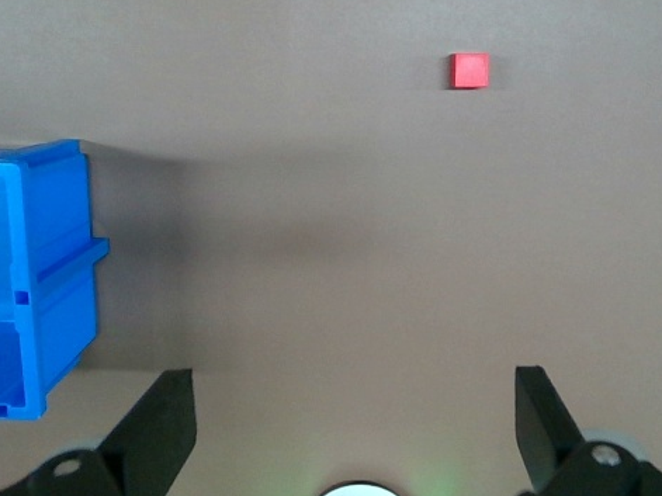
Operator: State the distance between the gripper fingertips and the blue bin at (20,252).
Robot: 44.0 centimeters from the fingertips.
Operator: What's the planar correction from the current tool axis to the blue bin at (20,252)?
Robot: Move 31.1 centimeters left and 4.1 centimeters down.
